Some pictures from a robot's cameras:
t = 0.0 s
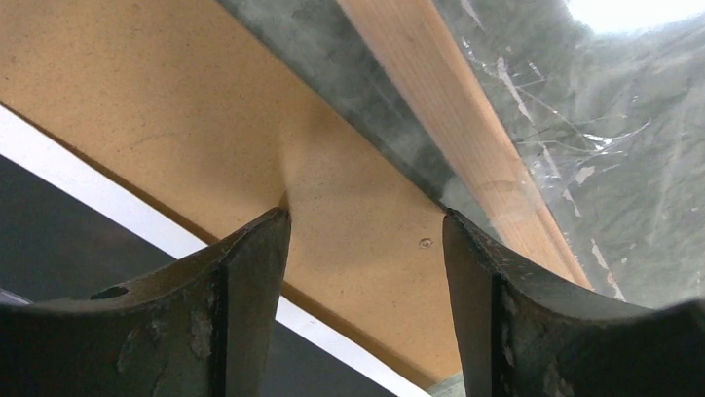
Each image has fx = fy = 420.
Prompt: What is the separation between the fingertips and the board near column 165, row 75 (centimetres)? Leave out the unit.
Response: 7.7

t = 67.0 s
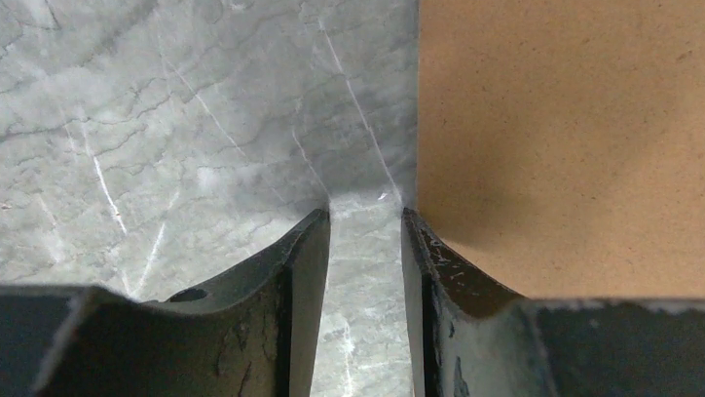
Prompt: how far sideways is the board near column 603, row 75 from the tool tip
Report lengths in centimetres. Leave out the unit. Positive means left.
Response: -7.5

